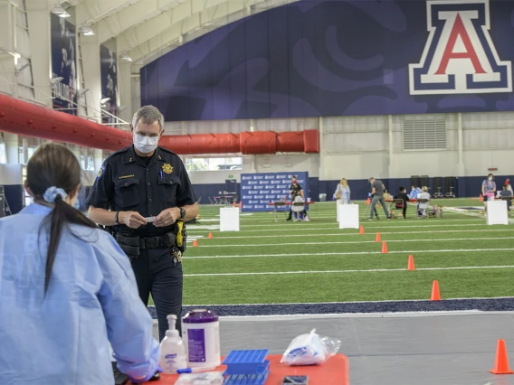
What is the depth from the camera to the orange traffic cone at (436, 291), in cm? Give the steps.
Edge pixels: (433, 280), (437, 300)
True size parallel to the image plane ≈ 24.8 cm
Size in the image = √((437 - 433)² + (300 - 280)²) = 20 px
Focal length ≈ 810 px
Distance = focal length × true size / size in the image = 810 × 24.8 / 20 = 1004.4 cm
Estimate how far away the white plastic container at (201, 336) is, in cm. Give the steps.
Edge pixels: (199, 308), (203, 370)
True size parallel to the image plane ≈ 26.8 cm
Size in the image = √((203 - 199)² + (370 - 308)²) = 62 px
Distance = focal length × true size / size in the image = 810 × 26.8 / 62 = 350.1 cm
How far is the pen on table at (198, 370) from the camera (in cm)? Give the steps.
Edge pixels: (176, 371), (215, 368)
True size parallel to the image plane ≈ 16.3 cm
Size in the image = √((215 - 176)² + (371 - 368)²) = 39 px
Distance = focal length × true size / size in the image = 810 × 16.3 / 39 = 338.5 cm
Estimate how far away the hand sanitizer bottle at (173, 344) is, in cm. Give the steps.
Edge pixels: (173, 314), (173, 373)
True size parallel to the image plane ≈ 25.9 cm
Size in the image = 373 - 314 = 59 px
Distance = focal length × true size / size in the image = 810 × 25.9 / 59 = 355.6 cm
